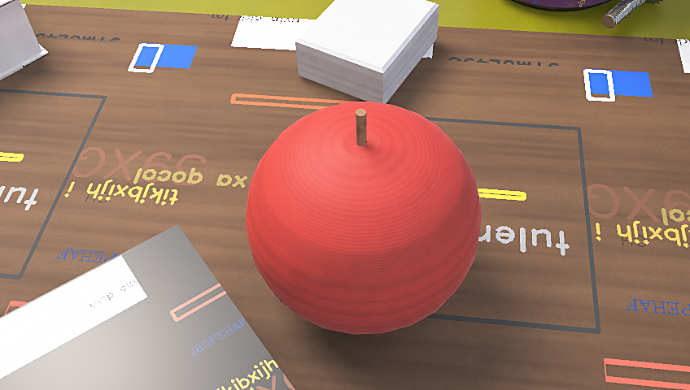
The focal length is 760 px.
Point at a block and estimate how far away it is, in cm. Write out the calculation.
Pixel: (367, 45)
Opposite edges: (296, 52), (425, 52)
Span in pixels = 425 - 296 = 129 px
Real span ≈ 4.9 cm
Depth = focal length * real span / span in pixels = 760 * 4.9 / 129 = 28.9 cm
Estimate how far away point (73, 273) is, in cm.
23.2
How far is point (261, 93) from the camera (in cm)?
28.0
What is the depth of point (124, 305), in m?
0.192
